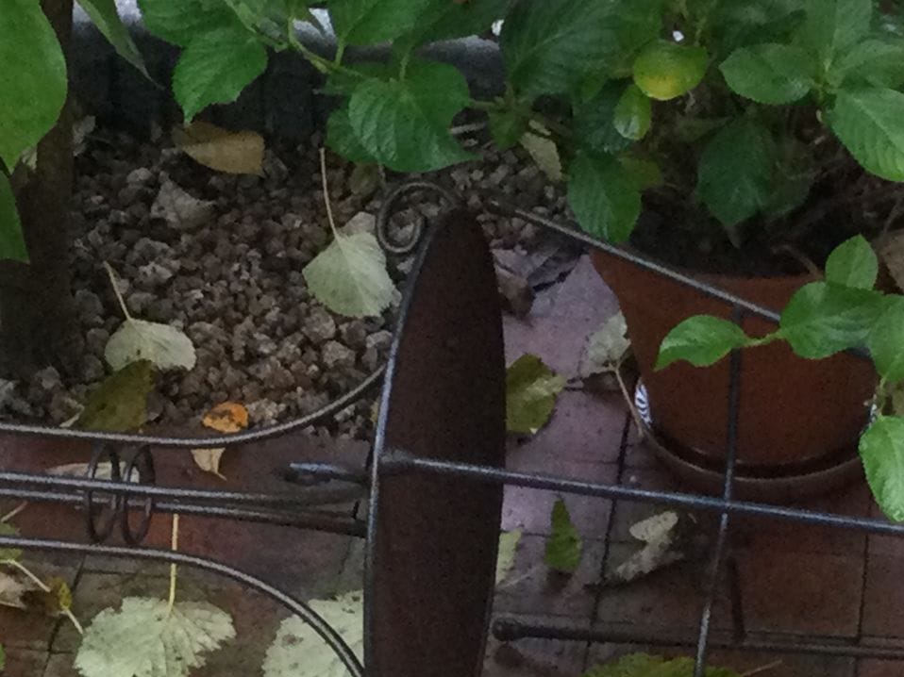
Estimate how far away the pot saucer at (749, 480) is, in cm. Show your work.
Edge pixels: (632, 398), (862, 475)
Physical size ≈ 13.4 cm
Apparent size = √((862 − 632)² + (475 − 398)²) = 243 px
Focal length ≈ 2910 px
Distance from the camera = focal length × physical size ÷ apparent size = 2910 × 13.4 ÷ 243 = 160.5 cm
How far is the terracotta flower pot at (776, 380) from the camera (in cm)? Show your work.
Edge pixels: (590, 253), (854, 449)
Physical size ≈ 17.7 cm
Apparent size = √((854 − 590)² + (449 − 253)²) = 329 px
Distance from the camera = focal length × physical size ÷ apparent size = 2910 × 17.7 ÷ 329 = 156.6 cm
